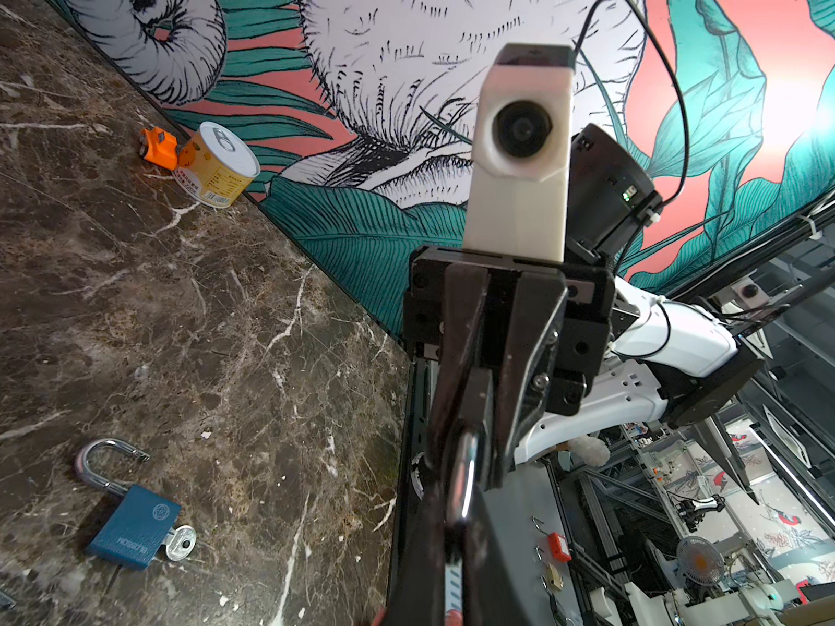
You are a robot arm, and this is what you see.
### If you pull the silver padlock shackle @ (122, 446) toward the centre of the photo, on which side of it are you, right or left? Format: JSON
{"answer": "right"}

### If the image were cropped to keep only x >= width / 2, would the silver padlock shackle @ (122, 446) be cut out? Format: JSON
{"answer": "yes"}

